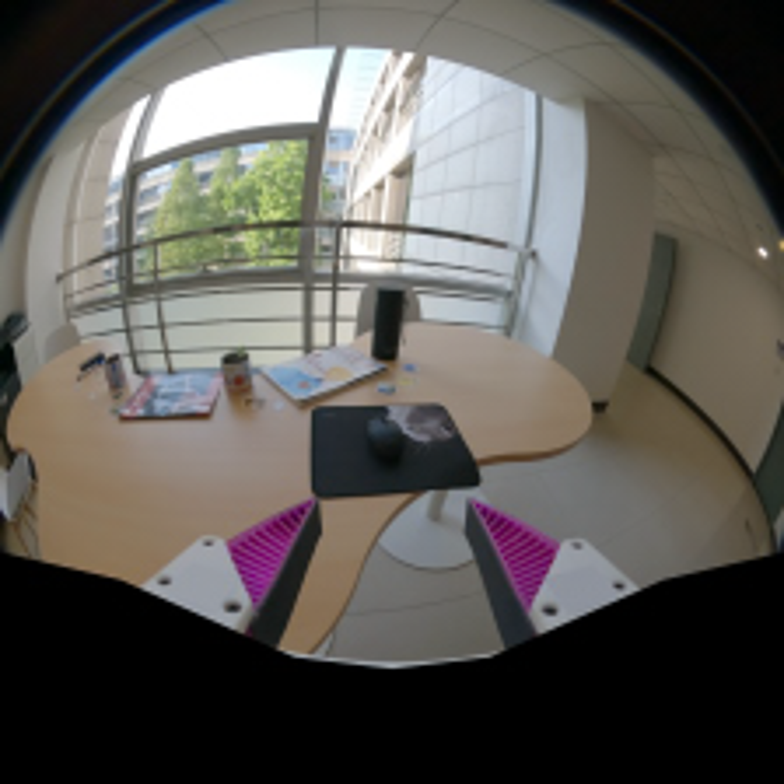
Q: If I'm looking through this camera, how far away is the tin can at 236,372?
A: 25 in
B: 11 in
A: A
